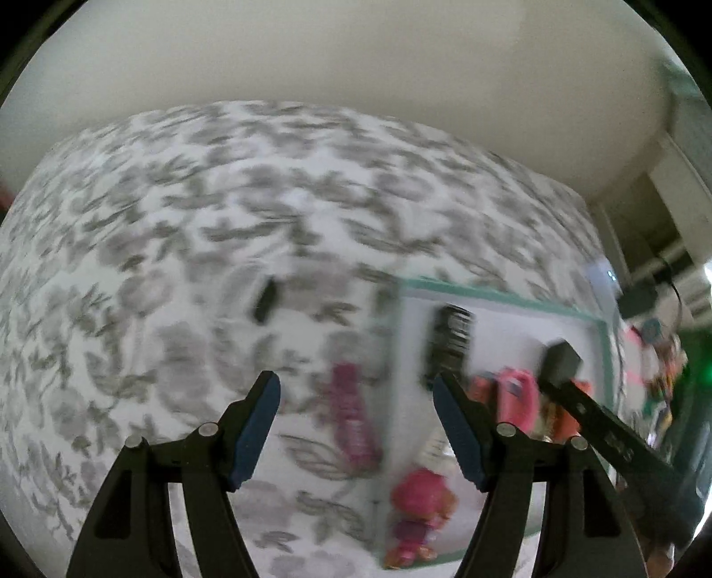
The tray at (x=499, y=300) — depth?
8.9 in from the camera.
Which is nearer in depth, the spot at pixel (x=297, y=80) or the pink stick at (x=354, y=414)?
The pink stick at (x=354, y=414) is in front.
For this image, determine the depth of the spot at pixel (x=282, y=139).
Around 11.3 in.
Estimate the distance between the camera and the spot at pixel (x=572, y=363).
Close to 8.1 in.
